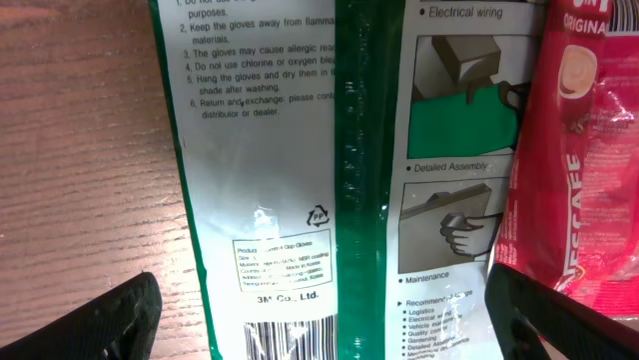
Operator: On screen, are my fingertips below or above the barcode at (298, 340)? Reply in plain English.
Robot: The fingertips appear above the barcode at (298, 340) in the image.
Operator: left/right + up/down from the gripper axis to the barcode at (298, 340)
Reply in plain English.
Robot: The sideways and vertical offset from the gripper's axis to the barcode at (298, 340) is 0.7 cm left and 4.1 cm down.
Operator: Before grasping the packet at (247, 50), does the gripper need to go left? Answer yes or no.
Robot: yes
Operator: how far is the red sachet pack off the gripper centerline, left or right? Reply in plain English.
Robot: I need to move sideways to line up with the red sachet pack, and the move is 8.3 cm right.
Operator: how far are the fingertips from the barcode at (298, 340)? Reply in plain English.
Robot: Distance from the fingertips to the barcode at (298, 340): 4.6 cm.
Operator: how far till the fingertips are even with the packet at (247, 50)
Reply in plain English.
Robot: The forward offset of the packet at (247, 50) from the gripper's fingertips along the gripper's axis is 2.7 cm.
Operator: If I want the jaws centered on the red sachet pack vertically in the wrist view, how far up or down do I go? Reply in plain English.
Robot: In the gripper frame, the vertical correction needed to align with the red sachet pack is 1.1 cm up.
